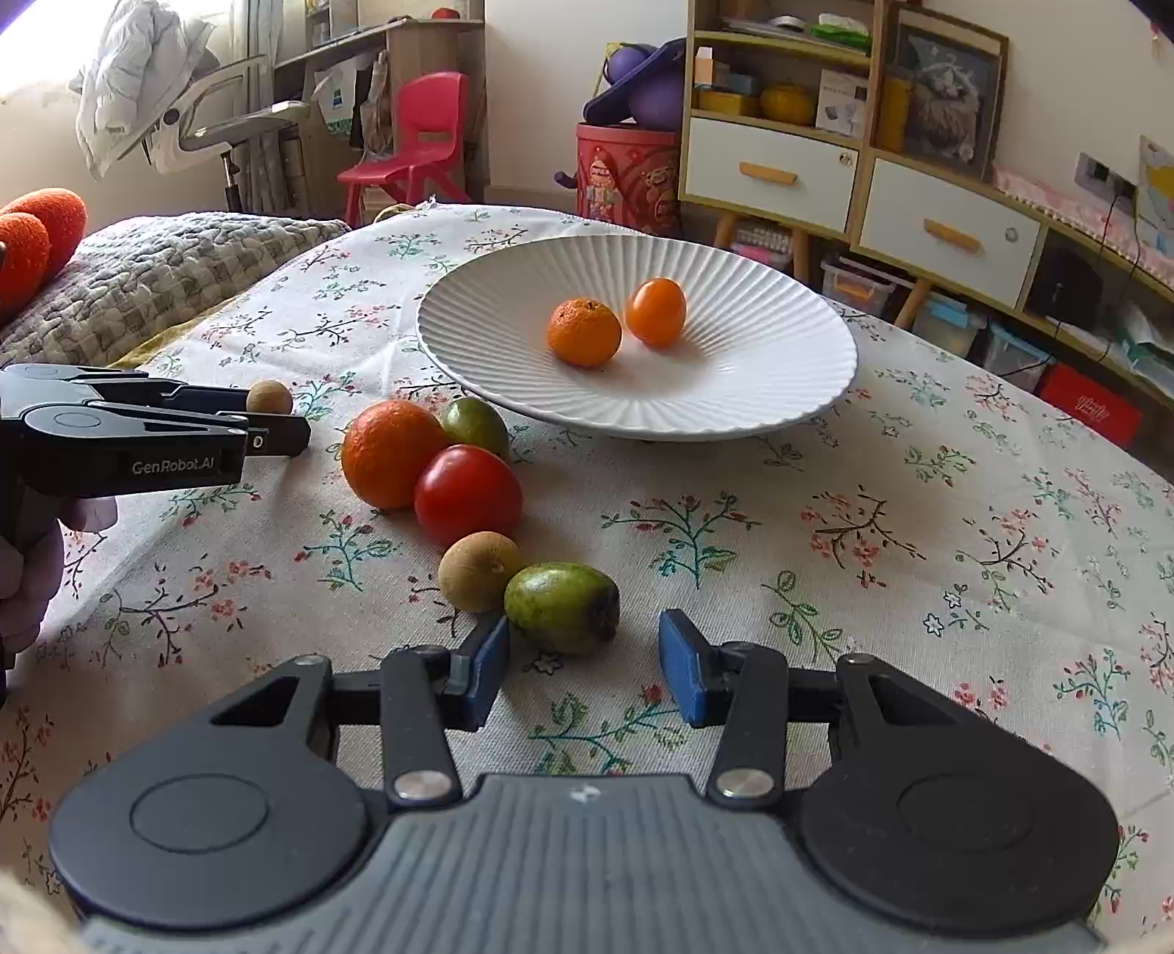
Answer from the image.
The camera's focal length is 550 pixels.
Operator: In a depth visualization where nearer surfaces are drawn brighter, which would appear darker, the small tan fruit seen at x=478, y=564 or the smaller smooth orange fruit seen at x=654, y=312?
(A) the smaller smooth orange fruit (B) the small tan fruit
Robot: A
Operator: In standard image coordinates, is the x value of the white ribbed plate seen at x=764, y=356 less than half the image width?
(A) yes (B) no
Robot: B
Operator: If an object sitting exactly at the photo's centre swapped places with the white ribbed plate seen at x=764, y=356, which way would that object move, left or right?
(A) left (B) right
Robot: B
